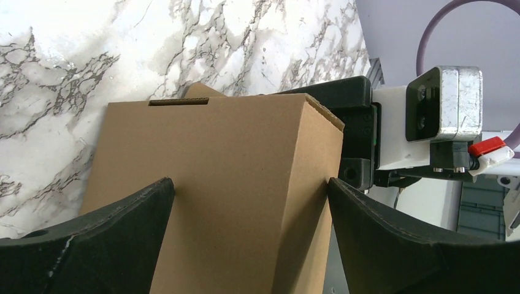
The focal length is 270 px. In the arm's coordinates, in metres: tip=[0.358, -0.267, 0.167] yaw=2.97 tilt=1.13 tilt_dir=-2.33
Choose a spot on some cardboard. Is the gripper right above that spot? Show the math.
Cardboard: pixel (246, 150)
Spot straight below the gripper: (249, 183)
Gap right in the picture ≈ -0.016 m
Gap up in the picture ≈ 0.020 m
Picture right, in the arm's axes = (cos(yaw), sin(yaw)) = (cos(2.97), sin(2.97)) = (-0.985, 0.171)
Picture up, in the arm's axes = (-sin(yaw), cos(yaw)) = (-0.171, -0.985)
Move = gap right × picture right + gap up × picture up = -0.016 × (-0.985, 0.171) + 0.020 × (-0.171, -0.985) = (0.012, -0.022) m
Goal = tip + move = (0.358, -0.267) + (0.012, -0.022) = (0.370, -0.289) m
Distance to move = √(0.012² + (-0.022)²) = 0.025 m
Lined up (within 0.02 m)? 0.025 ≥ 0.02, so no
